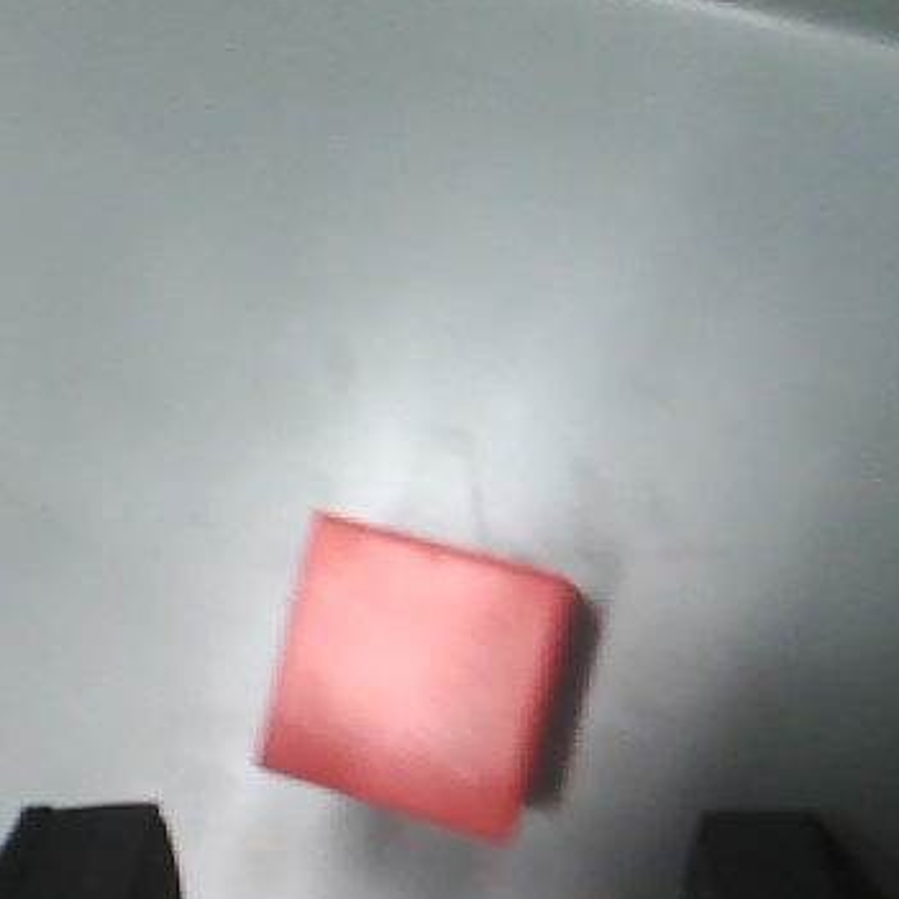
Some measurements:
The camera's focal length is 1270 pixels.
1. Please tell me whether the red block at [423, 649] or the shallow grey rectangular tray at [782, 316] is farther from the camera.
shallow grey rectangular tray
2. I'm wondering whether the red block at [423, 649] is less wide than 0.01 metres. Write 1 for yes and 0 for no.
0
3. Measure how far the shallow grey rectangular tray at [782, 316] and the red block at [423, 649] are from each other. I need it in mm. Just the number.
78
